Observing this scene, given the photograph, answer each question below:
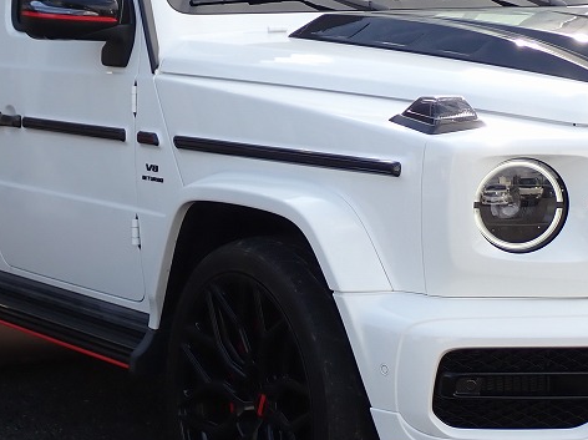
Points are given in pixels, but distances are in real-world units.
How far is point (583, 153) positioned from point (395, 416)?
2.41 feet

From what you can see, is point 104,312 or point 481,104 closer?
point 481,104

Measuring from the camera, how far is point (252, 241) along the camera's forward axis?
389 cm

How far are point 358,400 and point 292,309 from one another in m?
0.27

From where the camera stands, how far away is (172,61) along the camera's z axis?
4.30m

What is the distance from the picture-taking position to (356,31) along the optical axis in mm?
4197

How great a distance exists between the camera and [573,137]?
344cm

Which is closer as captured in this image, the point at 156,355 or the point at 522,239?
the point at 522,239

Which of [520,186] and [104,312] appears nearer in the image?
[520,186]

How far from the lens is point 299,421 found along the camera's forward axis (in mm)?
3720

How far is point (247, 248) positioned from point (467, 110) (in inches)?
27.4

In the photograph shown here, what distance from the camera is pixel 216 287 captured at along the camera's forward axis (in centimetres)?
396

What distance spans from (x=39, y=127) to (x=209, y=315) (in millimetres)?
1178

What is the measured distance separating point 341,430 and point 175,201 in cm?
96

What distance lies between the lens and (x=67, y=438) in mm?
5358

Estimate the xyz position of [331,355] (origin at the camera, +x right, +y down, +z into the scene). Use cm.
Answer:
(9, 32, 359)

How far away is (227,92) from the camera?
13.3 ft

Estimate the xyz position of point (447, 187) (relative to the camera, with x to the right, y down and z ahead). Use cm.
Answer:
(34, -7, 339)

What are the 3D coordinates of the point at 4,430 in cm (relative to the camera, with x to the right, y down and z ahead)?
(-102, 74, 549)

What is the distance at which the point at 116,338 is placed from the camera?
4.51 metres

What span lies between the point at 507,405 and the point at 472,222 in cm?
43
